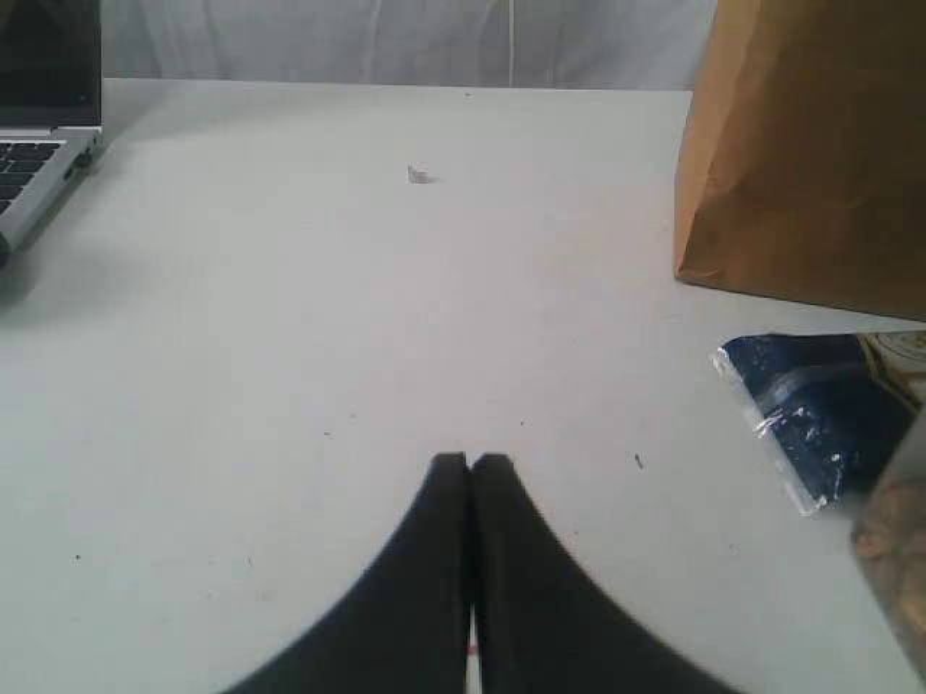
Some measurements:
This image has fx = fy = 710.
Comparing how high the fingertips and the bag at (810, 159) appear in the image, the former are lower.
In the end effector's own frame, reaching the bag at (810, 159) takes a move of 7in right, 1in up and 10in forward.
